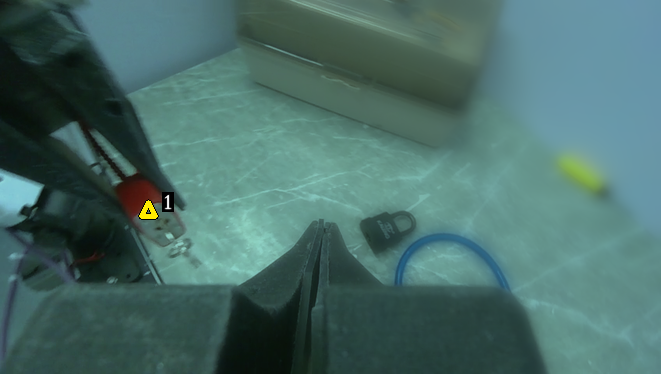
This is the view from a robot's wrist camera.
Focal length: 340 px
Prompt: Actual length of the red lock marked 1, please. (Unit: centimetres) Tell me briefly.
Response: 4.5 centimeters.

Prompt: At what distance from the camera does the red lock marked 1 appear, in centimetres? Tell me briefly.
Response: Depth: 17.7 centimeters.

